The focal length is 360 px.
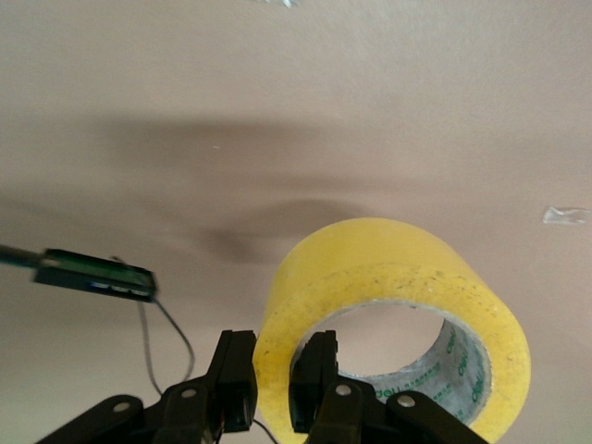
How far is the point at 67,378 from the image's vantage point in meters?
0.306

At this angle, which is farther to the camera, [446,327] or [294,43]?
[294,43]

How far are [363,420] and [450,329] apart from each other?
0.081 m

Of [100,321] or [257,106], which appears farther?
[100,321]

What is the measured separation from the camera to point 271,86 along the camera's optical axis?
21.6cm

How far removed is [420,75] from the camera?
21.6cm

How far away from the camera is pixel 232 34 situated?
0.204 m

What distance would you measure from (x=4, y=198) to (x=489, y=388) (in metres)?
0.297

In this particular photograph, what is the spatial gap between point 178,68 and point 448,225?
20.6cm

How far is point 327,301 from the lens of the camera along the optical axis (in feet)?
0.364

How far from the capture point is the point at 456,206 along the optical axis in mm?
252

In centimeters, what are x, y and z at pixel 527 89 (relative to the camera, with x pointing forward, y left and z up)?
(22.1, -14.3, 8.5)

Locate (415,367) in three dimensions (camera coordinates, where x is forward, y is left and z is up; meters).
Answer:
(0.170, -0.056, -0.067)

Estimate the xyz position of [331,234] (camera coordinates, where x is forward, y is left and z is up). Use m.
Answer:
(0.137, -0.012, -0.003)

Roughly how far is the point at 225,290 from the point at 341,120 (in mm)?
151

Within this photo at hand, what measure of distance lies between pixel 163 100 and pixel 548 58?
0.234 metres

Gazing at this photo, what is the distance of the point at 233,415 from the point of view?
11.0cm

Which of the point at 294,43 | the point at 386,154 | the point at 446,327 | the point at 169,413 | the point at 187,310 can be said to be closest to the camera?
the point at 169,413

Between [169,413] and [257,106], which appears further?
[257,106]

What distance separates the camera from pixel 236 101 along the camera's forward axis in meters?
0.219

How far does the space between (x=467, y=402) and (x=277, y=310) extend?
8.2 cm

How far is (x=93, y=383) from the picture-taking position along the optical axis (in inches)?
12.15

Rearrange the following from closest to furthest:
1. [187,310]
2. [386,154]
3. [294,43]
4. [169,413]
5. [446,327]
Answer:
[169,413] → [446,327] → [294,43] → [386,154] → [187,310]
